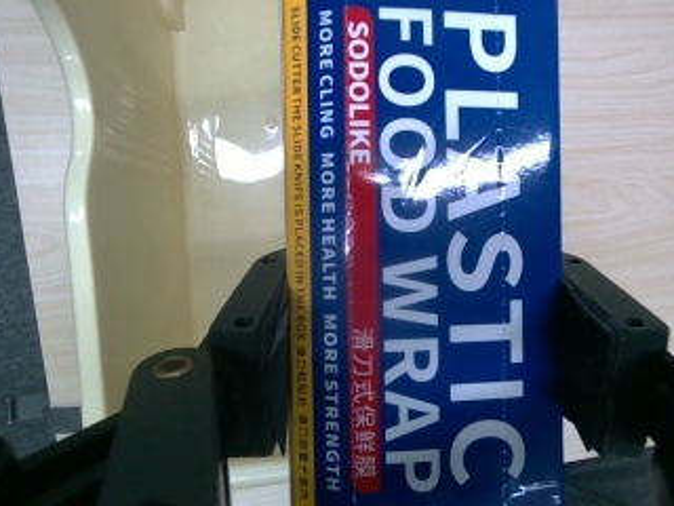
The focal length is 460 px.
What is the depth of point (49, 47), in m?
0.33
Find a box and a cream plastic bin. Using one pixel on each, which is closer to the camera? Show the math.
Box: pixel (422, 106), depth ~ 8.5 cm
Cream plastic bin: pixel (171, 62), depth ~ 34.0 cm
Comparison: 8.5 < 34.0
Closer: box
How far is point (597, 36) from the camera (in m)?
0.40
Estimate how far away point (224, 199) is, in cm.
35.8
